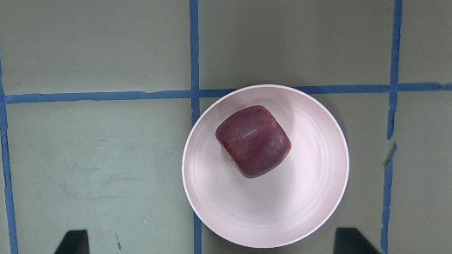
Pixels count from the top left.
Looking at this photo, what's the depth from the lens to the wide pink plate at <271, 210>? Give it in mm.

506 mm

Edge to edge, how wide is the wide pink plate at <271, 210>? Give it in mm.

194 mm

